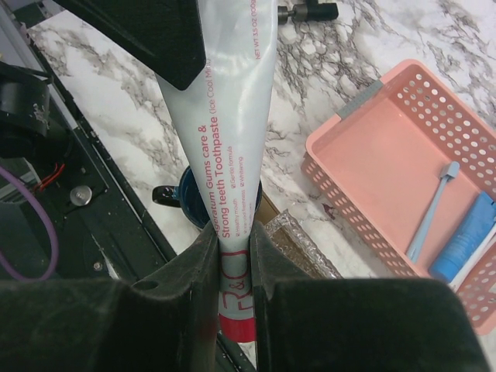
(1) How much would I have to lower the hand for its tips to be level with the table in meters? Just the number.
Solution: 0.279
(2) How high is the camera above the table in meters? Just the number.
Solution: 0.428
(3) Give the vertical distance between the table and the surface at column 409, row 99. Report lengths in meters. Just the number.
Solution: 0.031
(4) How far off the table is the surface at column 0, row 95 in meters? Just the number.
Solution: 0.145
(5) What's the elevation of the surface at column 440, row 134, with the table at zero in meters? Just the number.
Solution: 0.026
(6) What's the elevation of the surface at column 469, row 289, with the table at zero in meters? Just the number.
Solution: 0.030
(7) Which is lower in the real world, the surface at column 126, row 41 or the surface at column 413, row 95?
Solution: surface at column 413, row 95
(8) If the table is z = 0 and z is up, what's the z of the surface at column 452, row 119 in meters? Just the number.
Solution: 0.060
